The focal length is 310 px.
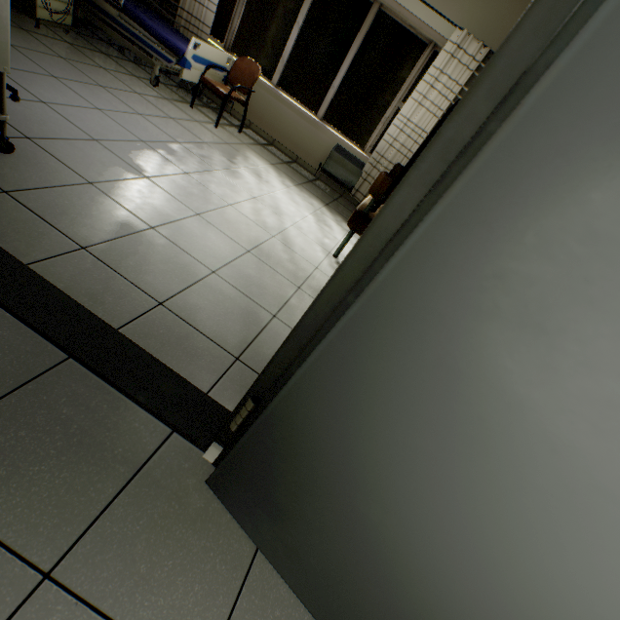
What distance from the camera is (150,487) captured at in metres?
1.07

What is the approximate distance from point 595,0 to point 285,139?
5.60 metres

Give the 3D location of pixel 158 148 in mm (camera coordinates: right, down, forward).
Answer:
(-1443, -1540, 2975)

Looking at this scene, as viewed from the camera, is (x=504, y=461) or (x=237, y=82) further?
(x=237, y=82)

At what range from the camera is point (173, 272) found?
1880 millimetres

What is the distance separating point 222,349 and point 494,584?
1369mm

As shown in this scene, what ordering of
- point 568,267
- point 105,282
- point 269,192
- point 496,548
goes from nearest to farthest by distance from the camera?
point 568,267 → point 496,548 → point 105,282 → point 269,192

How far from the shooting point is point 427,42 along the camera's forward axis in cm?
437

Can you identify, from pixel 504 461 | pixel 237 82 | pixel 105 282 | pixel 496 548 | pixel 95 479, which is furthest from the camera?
pixel 237 82

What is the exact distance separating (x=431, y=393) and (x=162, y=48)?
5.22 m

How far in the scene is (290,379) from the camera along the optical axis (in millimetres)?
792

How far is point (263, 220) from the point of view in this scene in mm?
3065

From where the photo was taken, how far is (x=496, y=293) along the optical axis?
509 mm

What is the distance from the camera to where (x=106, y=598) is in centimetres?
85

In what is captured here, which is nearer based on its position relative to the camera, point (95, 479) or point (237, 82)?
point (95, 479)

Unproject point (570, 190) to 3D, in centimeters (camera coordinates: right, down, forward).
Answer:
(36, -17, 43)

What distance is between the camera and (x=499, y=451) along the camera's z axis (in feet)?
1.89

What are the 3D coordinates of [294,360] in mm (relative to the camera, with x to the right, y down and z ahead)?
(-40, 136, 848)

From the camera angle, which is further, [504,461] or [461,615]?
[461,615]

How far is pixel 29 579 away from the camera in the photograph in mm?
806

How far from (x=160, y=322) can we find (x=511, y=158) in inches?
61.6

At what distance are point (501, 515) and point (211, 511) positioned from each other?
3.09 feet

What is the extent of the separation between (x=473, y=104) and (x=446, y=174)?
117 mm
